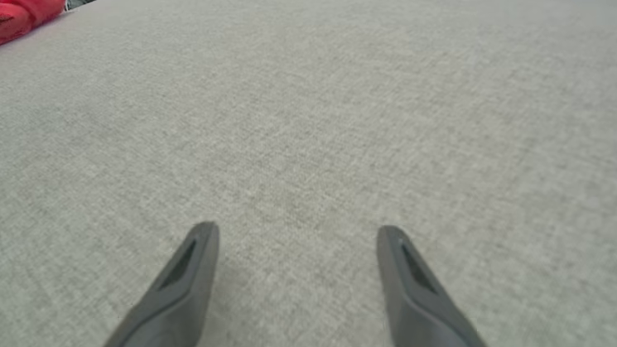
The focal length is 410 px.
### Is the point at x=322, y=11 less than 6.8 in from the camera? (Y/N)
N.

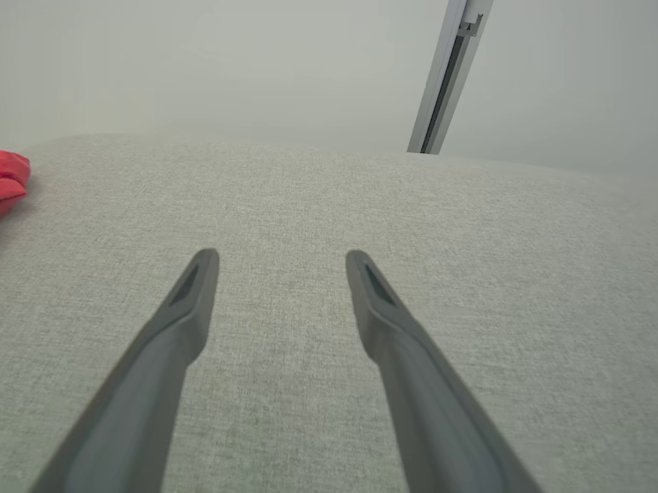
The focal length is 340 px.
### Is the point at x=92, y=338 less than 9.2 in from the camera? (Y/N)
Y.

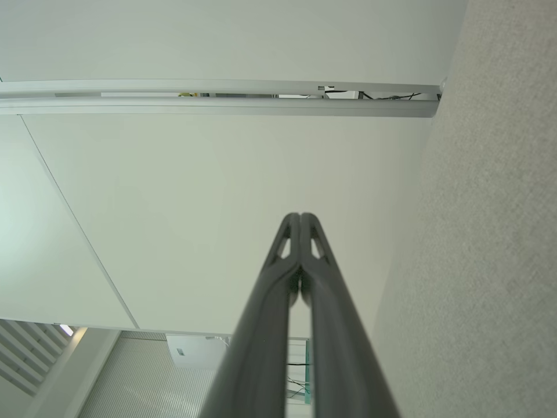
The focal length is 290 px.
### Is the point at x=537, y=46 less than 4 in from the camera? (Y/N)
N.

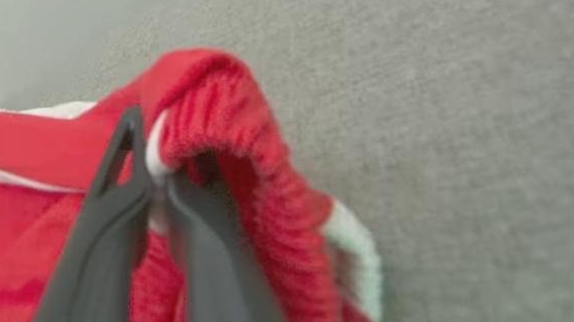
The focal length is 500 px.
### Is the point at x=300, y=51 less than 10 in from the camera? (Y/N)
Y.

